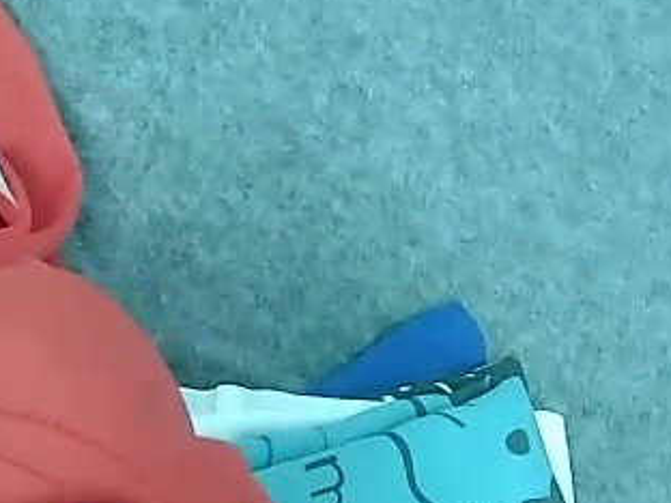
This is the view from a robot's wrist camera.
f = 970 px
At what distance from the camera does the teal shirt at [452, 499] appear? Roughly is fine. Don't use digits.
thirty-two centimetres
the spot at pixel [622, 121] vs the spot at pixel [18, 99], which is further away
the spot at pixel [622, 121]
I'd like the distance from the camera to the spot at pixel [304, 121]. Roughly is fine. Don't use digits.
thirty-nine centimetres
